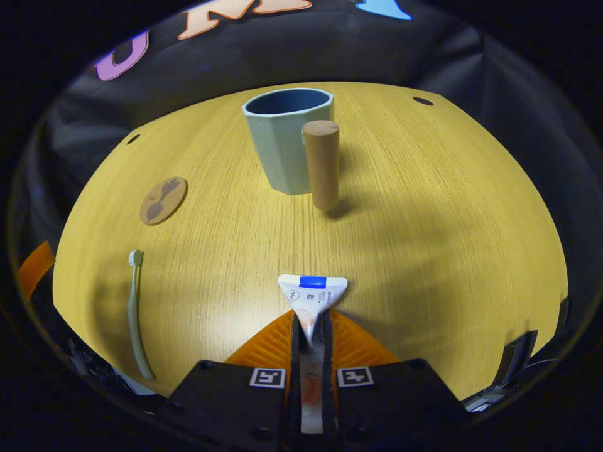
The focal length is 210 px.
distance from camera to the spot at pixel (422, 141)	0.24 metres.
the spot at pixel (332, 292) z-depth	0.14 metres.
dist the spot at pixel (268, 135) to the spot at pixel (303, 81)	0.49 metres.
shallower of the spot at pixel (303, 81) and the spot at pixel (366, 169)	The spot at pixel (366, 169).
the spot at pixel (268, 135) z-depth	0.14 metres.
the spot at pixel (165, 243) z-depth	0.19 metres.
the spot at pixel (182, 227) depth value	0.20 metres.
